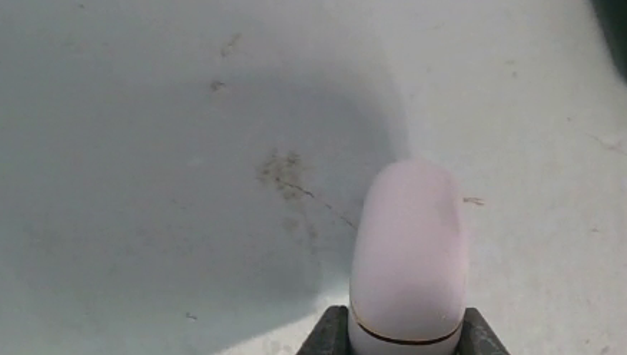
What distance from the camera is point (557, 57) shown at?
0.559 ft

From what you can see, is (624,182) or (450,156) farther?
(624,182)

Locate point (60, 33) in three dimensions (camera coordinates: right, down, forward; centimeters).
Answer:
(-4.5, -2.6, 12.5)

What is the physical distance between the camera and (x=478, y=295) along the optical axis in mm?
176

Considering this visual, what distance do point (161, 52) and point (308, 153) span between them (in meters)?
0.04

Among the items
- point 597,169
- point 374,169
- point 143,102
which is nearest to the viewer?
point 143,102

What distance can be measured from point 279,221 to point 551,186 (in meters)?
0.09

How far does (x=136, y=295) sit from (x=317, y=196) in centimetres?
4.5

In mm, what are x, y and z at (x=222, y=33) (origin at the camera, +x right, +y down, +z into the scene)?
(-18, -29, 136)

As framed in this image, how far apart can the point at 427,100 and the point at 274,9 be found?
1.74 inches

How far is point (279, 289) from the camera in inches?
5.93

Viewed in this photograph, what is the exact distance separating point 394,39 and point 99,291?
0.284ft

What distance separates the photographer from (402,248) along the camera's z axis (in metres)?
0.12

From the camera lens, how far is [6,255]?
127 millimetres

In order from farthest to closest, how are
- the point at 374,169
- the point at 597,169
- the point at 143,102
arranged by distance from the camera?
the point at 597,169 > the point at 374,169 > the point at 143,102

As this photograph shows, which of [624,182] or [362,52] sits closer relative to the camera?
[362,52]

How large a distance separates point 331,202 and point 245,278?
0.03m

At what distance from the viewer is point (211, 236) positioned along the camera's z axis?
0.466 ft

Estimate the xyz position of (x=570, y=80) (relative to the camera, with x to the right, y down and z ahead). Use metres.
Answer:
(0.075, -0.029, 0.174)

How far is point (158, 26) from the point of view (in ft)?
0.43

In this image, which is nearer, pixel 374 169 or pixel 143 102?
pixel 143 102

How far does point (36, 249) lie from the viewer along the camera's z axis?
12.9 cm

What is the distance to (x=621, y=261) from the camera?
0.20m
